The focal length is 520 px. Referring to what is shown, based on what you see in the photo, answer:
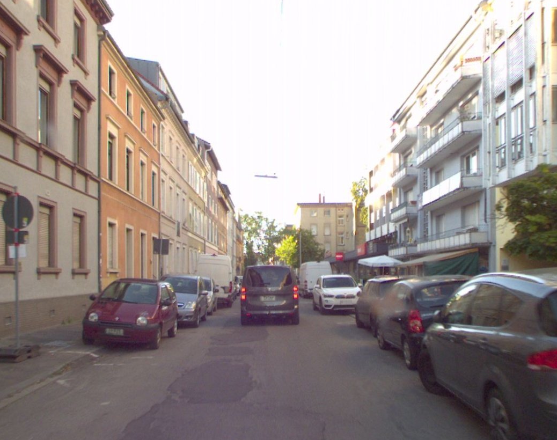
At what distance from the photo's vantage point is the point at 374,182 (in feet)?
265

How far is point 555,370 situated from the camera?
374 centimetres

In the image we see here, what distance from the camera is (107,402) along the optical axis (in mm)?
6354

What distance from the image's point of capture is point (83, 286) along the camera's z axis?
1683 cm

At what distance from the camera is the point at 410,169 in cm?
3776

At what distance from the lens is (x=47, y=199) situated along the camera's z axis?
1438 centimetres

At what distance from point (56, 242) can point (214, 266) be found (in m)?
11.1

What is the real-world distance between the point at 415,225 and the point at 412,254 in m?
3.45

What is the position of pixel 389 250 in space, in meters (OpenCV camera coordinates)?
(8.95, 2.54, 42.41)

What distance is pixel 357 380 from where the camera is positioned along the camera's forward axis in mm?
7575

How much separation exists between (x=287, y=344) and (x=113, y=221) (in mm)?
11362

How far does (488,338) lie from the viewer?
4.58 metres

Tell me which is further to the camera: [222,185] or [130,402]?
[222,185]

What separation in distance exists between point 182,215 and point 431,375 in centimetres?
3112

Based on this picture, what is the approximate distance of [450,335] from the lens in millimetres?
5716

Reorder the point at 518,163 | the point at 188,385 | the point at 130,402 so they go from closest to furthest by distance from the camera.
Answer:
the point at 130,402
the point at 188,385
the point at 518,163

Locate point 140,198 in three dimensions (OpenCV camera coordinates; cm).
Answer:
(-673, -98, 2542)

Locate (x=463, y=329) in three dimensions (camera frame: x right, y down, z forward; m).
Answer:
(1.89, 1.12, 5.32)

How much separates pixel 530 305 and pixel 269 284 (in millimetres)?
11806

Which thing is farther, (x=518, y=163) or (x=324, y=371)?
(x=518, y=163)

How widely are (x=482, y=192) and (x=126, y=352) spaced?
21.3 meters

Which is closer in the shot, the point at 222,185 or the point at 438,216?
the point at 438,216

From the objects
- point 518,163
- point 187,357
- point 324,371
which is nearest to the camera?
point 324,371
